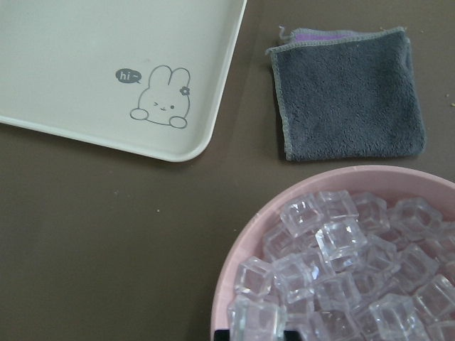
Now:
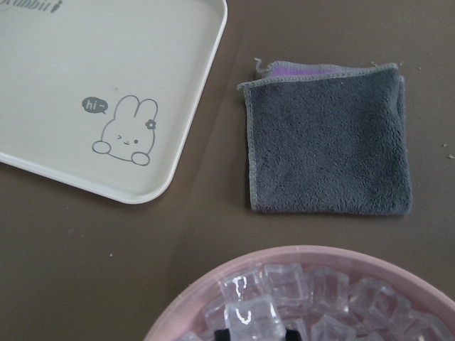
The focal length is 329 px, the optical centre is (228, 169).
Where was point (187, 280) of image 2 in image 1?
[232, 226]
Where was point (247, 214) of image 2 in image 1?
[281, 165]
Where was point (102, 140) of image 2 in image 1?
[138, 107]
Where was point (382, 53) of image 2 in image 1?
[389, 20]
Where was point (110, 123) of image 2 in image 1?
[145, 91]
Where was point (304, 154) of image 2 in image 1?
[330, 108]
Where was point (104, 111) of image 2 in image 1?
[138, 81]
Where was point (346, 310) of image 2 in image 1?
[388, 226]
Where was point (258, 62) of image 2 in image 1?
[281, 29]
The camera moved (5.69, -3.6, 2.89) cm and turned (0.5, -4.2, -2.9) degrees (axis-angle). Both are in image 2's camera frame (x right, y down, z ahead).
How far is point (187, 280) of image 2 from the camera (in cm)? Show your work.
In image 1: (232, 226)
Lens distortion: small
Corrected for the turn = (232, 226) rotated by (-0.5, 4.2, 2.9) degrees = (253, 230)
Shift in x = 253 − 187 = 66 px
Pixels from centre = 253 − 228 = 25 px
Depth = (focal length × move right − pixels from centre × move ahead) ÷ shift = (329 × 5.69 − 25 × 2.89) ÷ 66 = (1872.01 − 72.25) ÷ 66 = 1799.76 ÷ 66 = 27.3 cm
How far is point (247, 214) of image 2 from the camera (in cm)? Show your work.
In image 1: (281, 165)
Lens distortion: small
Corrected for the turn = (281, 165) rotated by (-0.5, 4.2, 2.9) degrees = (306, 171)
Shift in x = 306 − 247 = 59 px
Pixels from centre = 306 − 228 = 78 px
Depth = (focal length × move right − pixels from centre × move ahead) ÷ shift = (329 × 5.69 − 78 × 2.89) ÷ 59 = (1872.01 − 225.42) ÷ 59 = 1646.59 ÷ 59 = 27.9 cm
